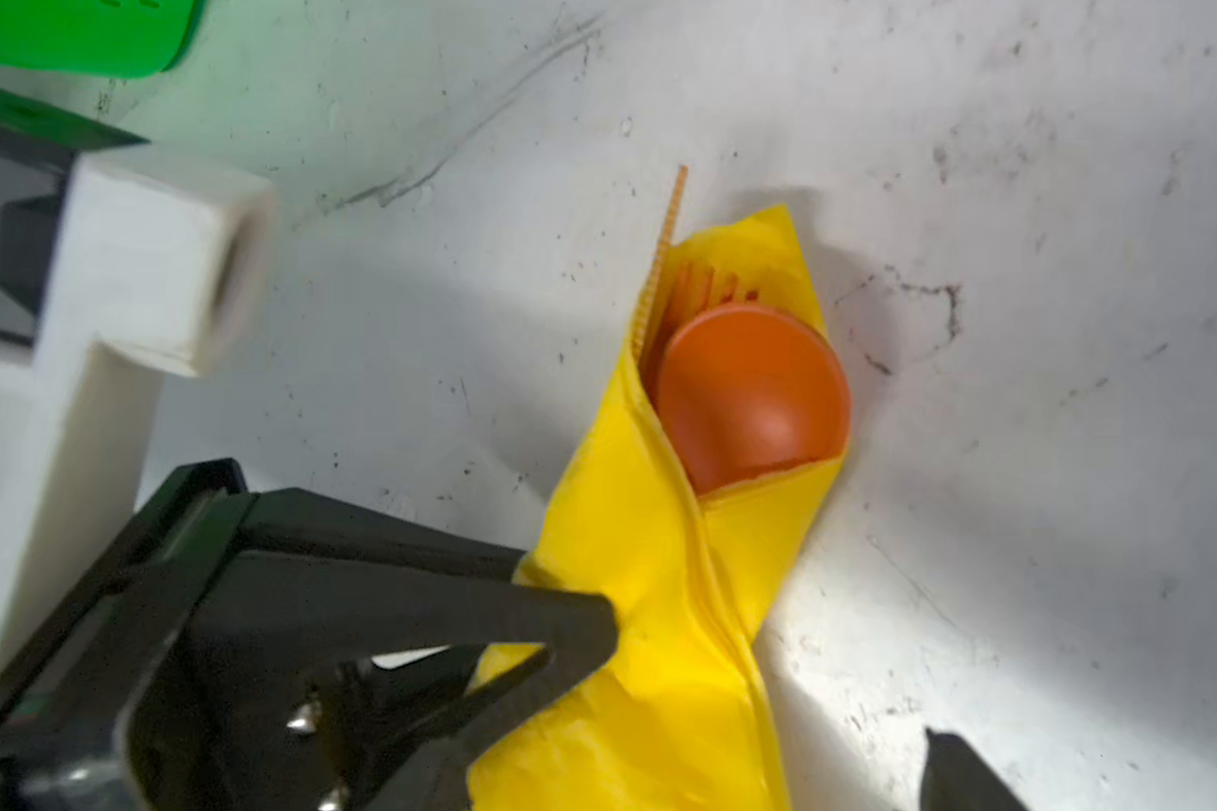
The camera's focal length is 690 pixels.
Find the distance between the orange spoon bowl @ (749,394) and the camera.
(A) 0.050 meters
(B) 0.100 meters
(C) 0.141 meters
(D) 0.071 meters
C
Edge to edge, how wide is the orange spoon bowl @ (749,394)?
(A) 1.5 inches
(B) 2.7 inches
A
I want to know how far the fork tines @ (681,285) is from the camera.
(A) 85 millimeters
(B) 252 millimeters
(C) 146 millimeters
C
